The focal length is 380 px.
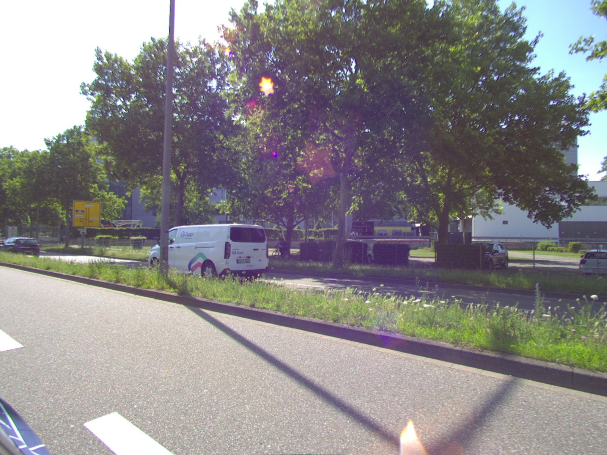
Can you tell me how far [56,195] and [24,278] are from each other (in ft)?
106

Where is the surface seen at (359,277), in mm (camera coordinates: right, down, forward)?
(2142, 1863, 14428)

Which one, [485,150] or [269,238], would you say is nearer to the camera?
[269,238]

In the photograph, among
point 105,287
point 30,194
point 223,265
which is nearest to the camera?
point 105,287

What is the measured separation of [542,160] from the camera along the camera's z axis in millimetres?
18358

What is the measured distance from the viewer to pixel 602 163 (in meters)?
66.5

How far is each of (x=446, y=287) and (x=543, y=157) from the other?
11020mm

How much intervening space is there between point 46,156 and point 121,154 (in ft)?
82.0

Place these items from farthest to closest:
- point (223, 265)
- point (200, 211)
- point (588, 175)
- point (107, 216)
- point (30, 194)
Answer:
point (107, 216) > point (30, 194) > point (200, 211) > point (588, 175) > point (223, 265)

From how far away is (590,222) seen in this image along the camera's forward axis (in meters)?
61.9

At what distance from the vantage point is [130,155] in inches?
947

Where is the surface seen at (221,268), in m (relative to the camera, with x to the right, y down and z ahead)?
(-2.50, 1.22, 11.65)

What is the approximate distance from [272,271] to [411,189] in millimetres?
10736

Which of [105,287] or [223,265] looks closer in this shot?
[105,287]

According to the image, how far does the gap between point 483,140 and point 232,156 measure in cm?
2004

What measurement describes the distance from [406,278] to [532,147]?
10.4m

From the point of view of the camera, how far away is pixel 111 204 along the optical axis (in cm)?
4497

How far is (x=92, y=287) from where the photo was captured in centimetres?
1085

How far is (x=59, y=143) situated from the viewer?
138 feet

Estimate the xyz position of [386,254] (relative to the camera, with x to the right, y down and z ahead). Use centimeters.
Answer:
(533, 167, 2427)

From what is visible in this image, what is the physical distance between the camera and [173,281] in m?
9.44

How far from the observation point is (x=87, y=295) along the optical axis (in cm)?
943

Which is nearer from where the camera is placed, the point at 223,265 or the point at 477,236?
the point at 223,265
